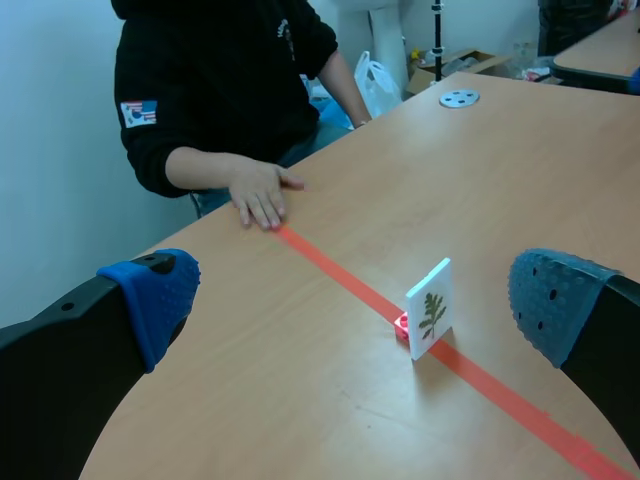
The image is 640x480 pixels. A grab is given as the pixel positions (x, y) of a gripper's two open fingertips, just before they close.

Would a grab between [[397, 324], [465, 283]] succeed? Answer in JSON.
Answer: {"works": true}

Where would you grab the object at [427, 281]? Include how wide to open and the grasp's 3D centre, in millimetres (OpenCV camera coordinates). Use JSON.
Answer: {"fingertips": [[399, 331], [458, 274]], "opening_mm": 85, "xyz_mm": [97, 48, 356]}

